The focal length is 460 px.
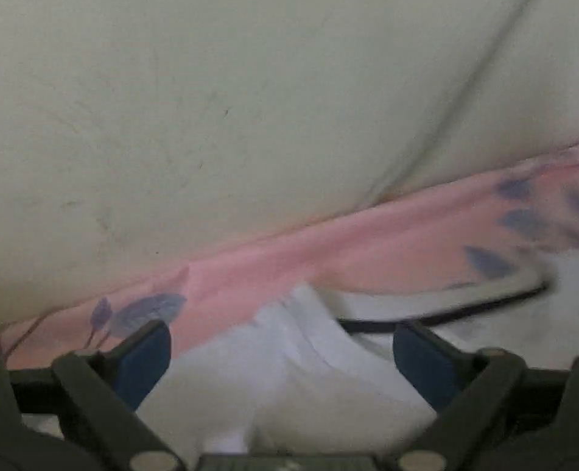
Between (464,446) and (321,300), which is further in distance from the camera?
(321,300)

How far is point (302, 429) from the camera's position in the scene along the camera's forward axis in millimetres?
207

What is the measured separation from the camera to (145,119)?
173mm

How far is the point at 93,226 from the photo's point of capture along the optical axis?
0.202 meters

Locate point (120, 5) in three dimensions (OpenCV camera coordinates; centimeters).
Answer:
(-5.8, -7.9, 13.5)

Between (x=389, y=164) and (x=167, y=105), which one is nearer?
(x=167, y=105)

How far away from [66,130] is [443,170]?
0.223m

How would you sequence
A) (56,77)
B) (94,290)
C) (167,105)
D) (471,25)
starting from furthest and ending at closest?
1. (94,290)
2. (471,25)
3. (167,105)
4. (56,77)

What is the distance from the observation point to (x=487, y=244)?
0.283 meters

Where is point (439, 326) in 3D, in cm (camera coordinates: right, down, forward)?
(8.5, 5.2, 24.5)

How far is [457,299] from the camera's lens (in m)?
0.257

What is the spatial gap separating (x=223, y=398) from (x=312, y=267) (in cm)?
9.1

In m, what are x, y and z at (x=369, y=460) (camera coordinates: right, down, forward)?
(0.012, 0.034, 0.061)

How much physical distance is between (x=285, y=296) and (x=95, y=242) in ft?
0.353

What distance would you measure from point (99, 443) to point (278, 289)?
0.192 metres

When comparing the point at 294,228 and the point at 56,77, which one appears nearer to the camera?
the point at 56,77

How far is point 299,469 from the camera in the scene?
60 mm

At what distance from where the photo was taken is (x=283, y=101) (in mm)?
195

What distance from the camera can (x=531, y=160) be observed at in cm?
31.0

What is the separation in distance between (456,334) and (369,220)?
85 mm

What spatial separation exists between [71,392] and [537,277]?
0.282m

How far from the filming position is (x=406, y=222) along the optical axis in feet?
0.904

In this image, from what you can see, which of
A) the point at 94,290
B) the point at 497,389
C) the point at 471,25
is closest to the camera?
the point at 497,389
